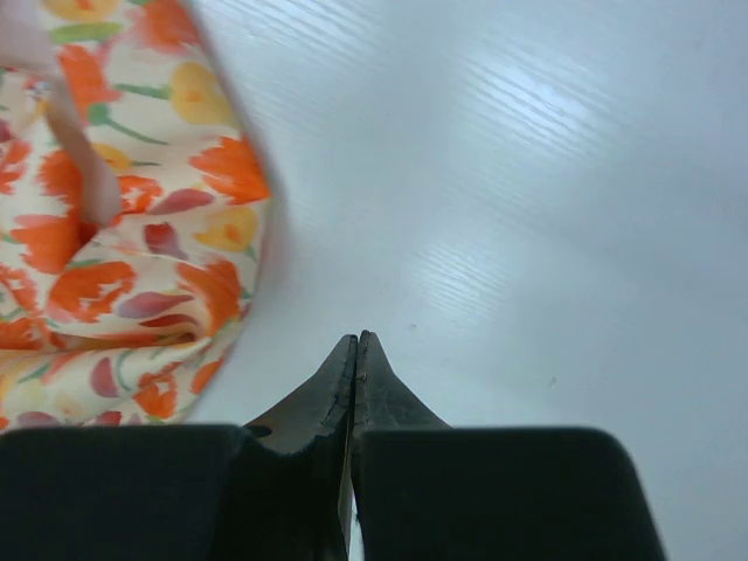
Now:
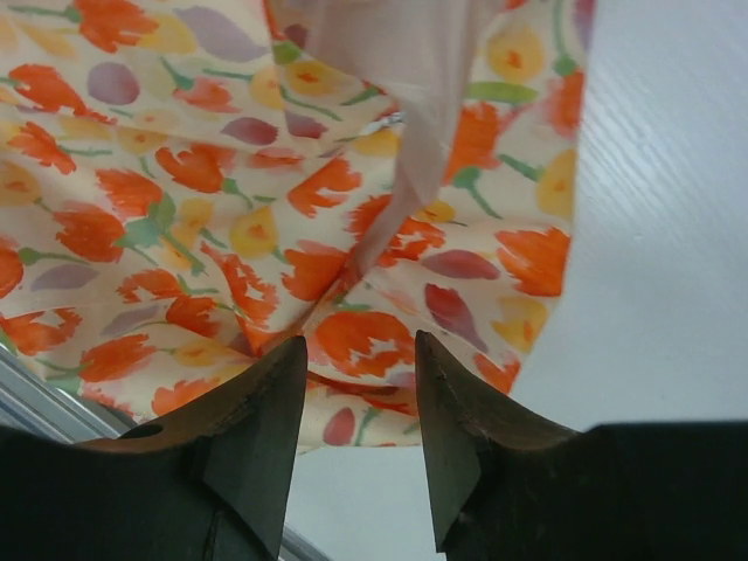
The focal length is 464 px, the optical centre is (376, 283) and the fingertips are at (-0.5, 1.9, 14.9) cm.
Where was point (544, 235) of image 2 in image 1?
[221, 147]
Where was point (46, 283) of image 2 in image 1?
out of view
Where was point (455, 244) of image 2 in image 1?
[170, 187]
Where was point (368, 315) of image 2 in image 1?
[96, 267]
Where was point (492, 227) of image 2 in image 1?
[179, 157]
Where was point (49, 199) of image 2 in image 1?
out of view
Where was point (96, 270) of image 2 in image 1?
out of view
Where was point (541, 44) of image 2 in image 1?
out of view
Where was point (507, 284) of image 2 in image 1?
[222, 203]
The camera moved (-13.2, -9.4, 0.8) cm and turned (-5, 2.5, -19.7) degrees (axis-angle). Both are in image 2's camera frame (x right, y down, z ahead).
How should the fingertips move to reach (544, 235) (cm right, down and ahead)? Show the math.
Match in image 1: (221, 147)
Lens distortion: small
Without the rotation = (221, 147) rotated by (5, -2.5, 19.7) degrees = (258, 50)
Shift in x = 258 - 544 = -286 px
Pixels from centre = 258 - 376 = -118 px
Depth = (focal length * move right - pixels from centre * move ahead) / shift = (464 * (-13.2) - (-118) * 0.8) / (-286) = (-6124.8 - (-94.4)) / (-286) = -6030.4 / (-286) = 21.1 cm
Right of the camera = (x - centre x) * depth / focal length = (544 - 376) * 21.1 / 464 = 7.6 cm
Down from the camera = (y - centre y) * depth / focal length = (235 - 283) * 21.1 / 464 = -2.2 cm
Offset = (right, down, depth) - fingertips = (7.6, -2.2, 21.1) - (-0.5, 1.9, 14.9) = (8.1, -4.1, 6.2) cm
Would the fingertips close on that exact spot? no
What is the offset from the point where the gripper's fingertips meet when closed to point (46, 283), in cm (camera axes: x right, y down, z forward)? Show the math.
Match in image 1: out of view, so can't triangulate
Depth ≈ 24.2 cm
Right of the camera ≈ -17.5 cm
Down from the camera ≈ 0.0 cm
Offset = (right, down, depth) - fingertips = (-17.5, 0.0, 24.2) - (-0.5, 1.9, 14.9) = (-17.0, -1.9, 9.3) cm
Would the fingertips close on that exact spot? no
